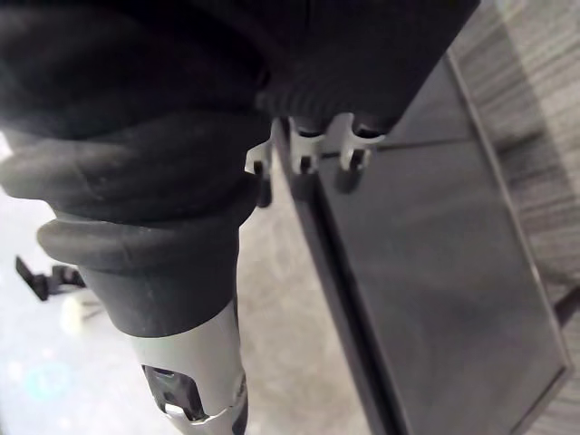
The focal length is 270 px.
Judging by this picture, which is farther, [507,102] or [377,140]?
[507,102]

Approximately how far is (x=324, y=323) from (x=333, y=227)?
9.6cm

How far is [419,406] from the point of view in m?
0.280

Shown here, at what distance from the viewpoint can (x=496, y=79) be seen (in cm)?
55.9

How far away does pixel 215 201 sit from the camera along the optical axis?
0.180ft

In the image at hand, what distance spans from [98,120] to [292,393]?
24.8 centimetres

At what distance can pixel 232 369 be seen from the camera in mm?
72

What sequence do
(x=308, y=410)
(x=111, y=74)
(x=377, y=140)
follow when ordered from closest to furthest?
(x=111, y=74) < (x=377, y=140) < (x=308, y=410)

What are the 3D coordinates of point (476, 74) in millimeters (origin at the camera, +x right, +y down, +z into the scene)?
(420, -336, 586)

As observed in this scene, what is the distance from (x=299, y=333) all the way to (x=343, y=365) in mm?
55

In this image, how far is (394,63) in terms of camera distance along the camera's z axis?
6.6 cm

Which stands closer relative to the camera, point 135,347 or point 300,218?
point 135,347

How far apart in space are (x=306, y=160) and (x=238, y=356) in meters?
0.117

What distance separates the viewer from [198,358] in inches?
2.52

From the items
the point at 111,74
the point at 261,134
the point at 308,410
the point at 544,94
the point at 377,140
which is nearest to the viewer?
the point at 111,74

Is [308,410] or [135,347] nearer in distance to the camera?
[135,347]

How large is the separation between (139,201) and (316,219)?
23.8 cm

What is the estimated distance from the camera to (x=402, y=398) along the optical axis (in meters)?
0.274

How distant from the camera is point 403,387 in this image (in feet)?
0.910

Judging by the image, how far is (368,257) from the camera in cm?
29.5

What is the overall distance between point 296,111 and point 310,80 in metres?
0.010

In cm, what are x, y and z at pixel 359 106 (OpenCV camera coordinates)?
(2.2, -3.5, 7.7)

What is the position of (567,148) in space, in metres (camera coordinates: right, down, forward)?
(0.534, -0.153, 0.499)
